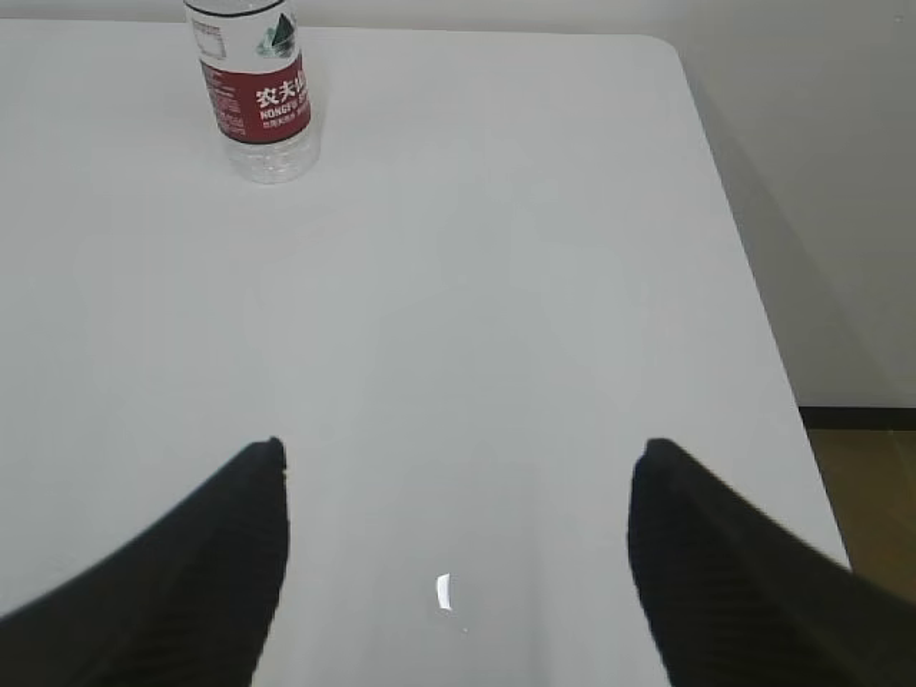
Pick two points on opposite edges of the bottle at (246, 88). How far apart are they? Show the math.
Real size ≈ 5.8 cm
Endpoints: (211, 96), (303, 77)
Size in pixels = √((303 − 211)² + (96 − 77)²) = 94 px
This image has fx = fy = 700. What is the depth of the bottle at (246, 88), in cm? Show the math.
Depth = focal length × real size ÷ size in pixels = 700 × 5.8 ÷ 94 = 43.2 cm
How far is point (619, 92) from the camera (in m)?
0.573
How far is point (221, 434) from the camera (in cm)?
36.8
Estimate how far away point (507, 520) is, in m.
0.346
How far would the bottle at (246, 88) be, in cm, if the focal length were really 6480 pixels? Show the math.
Depth = focal length × real size ÷ size in pixels = 6480 × 5.8 ÷ 94 = 399.8 cm
